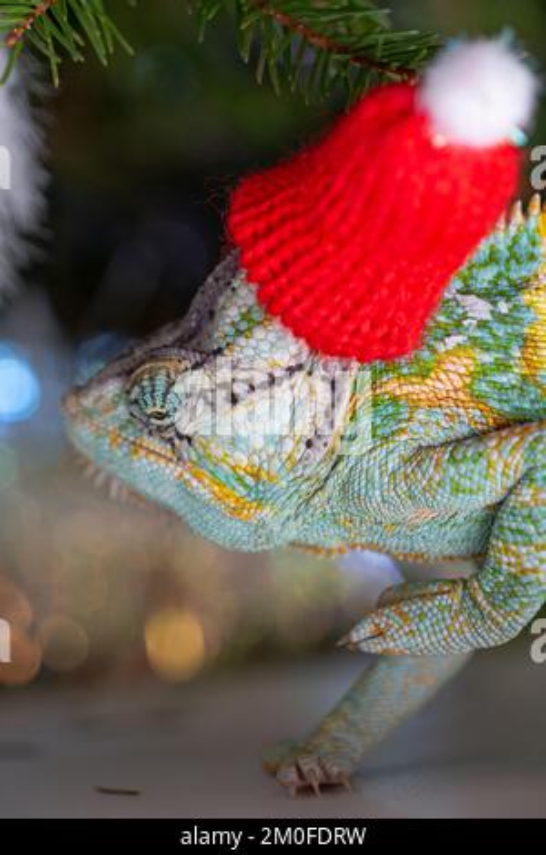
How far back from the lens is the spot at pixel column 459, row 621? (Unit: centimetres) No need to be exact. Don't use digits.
Thirty-four centimetres.

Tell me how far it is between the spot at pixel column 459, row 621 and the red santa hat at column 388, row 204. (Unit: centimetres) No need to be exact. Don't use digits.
Ten centimetres.

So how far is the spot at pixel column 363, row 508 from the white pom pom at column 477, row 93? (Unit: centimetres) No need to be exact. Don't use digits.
Eleven centimetres.

